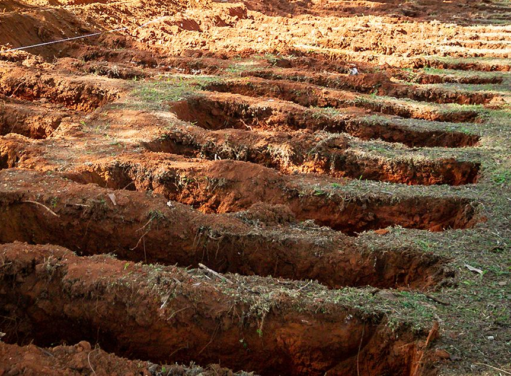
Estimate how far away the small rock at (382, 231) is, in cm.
519.1
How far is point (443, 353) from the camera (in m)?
3.52
